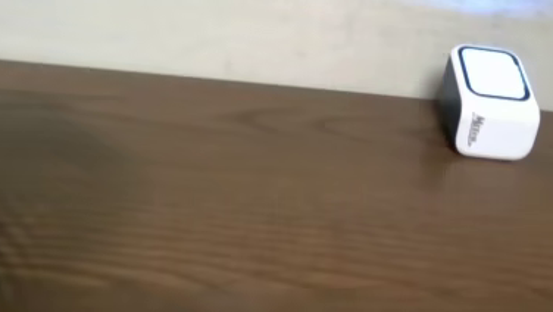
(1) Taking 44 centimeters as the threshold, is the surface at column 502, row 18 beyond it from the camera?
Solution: yes
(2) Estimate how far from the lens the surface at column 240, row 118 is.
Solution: about 53 centimeters
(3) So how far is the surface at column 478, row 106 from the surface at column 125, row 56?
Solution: about 41 centimeters
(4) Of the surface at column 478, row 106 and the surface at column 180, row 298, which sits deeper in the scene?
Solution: the surface at column 478, row 106
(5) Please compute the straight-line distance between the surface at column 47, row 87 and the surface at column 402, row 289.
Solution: about 44 centimeters
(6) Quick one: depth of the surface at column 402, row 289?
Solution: about 33 centimeters
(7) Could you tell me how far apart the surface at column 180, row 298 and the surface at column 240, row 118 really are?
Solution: about 25 centimeters
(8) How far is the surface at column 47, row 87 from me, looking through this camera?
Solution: about 56 centimeters
